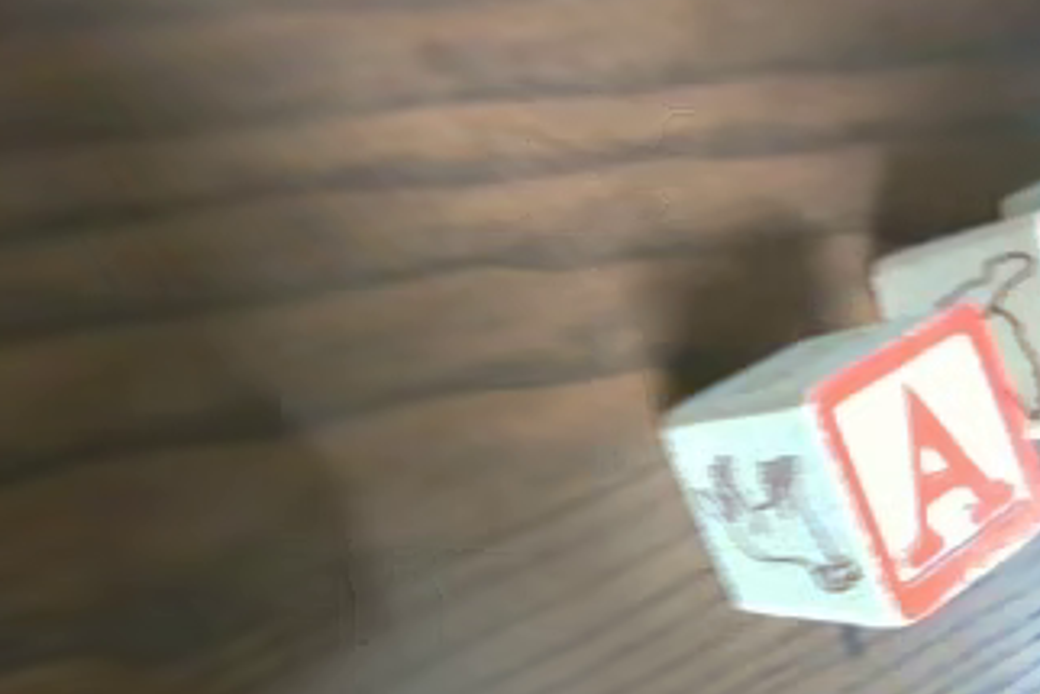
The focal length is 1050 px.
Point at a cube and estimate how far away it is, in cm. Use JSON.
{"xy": [857, 463], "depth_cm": 11.7}
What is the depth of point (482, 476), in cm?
13.1
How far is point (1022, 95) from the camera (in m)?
0.176
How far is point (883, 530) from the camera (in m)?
0.118
